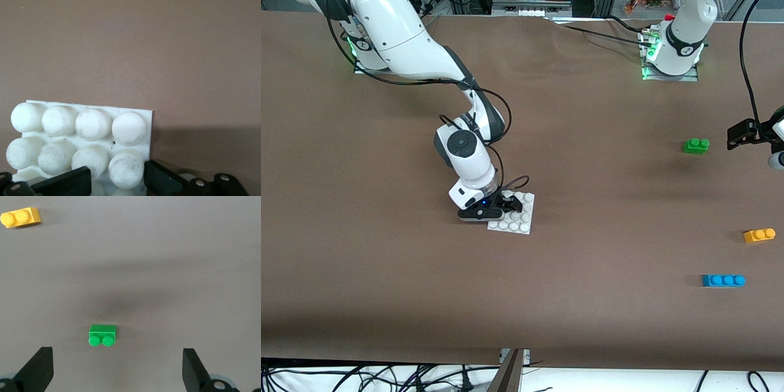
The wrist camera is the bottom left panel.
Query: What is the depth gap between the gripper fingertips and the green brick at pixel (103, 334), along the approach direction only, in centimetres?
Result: Approx. 35.8 centimetres.
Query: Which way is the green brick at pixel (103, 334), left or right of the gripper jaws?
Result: Left.
